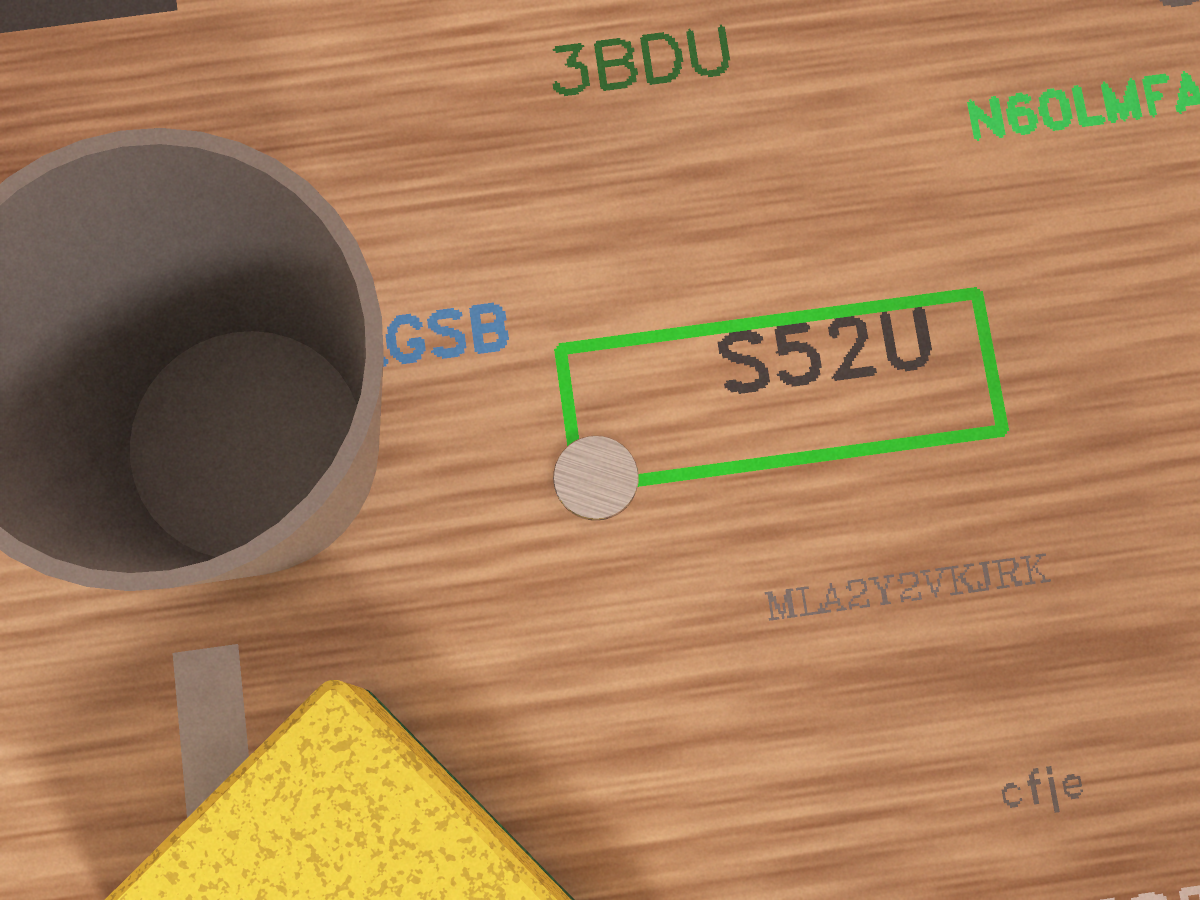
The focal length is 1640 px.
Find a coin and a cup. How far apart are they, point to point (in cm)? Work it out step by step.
Coin: pixel (595, 477), depth: about 35.7 cm
Cup: pixel (180, 364), depth: about 36.0 cm
Gap in the image plane: about 9.4 cm
Depth gap = 36.0 - 35.7 = 0.3 cm
Total distance = sqrt(gap in the image plane^2 + depth gap^2) = sqrt(9.4^2 + 0.3^2) = 9.4 cm
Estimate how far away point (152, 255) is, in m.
0.322
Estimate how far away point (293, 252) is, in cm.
31.2
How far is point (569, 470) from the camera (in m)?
0.358
